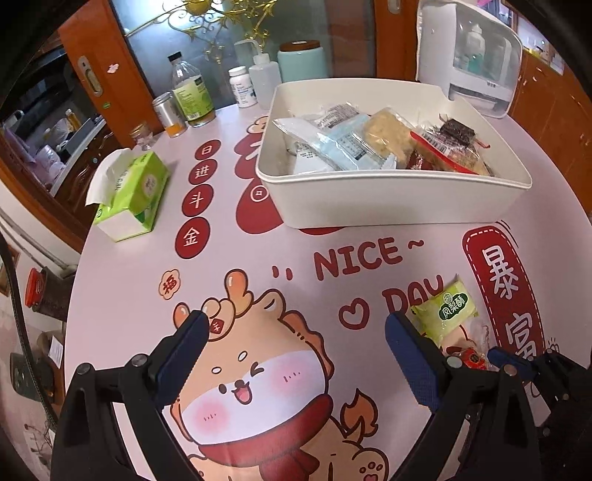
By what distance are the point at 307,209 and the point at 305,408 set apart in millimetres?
187

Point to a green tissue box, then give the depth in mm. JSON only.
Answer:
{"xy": [130, 192], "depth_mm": 258}

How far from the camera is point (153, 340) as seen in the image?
0.709ft

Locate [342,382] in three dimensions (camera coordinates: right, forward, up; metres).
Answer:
(0.043, 0.174, -0.117)

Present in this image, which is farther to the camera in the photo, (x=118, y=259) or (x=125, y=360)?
(x=118, y=259)

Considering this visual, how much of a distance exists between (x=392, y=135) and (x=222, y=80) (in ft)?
1.608

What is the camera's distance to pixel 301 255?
242mm

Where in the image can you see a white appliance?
(469, 56)

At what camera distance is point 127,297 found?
25.1 centimetres

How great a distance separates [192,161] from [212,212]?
0.522 feet

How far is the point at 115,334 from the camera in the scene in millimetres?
224

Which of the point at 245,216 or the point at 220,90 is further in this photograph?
the point at 220,90

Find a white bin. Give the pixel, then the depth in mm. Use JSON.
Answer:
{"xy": [388, 201], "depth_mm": 201}

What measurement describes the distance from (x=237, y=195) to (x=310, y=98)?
8.18 inches

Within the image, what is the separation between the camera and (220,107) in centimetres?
50.6

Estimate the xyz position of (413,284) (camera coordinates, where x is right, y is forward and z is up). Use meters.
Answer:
(0.121, 0.206, -0.034)

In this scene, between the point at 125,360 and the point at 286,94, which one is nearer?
the point at 125,360

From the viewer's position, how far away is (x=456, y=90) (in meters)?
0.315

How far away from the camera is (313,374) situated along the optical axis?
0.595 feet

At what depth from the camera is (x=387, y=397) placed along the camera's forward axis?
159 mm
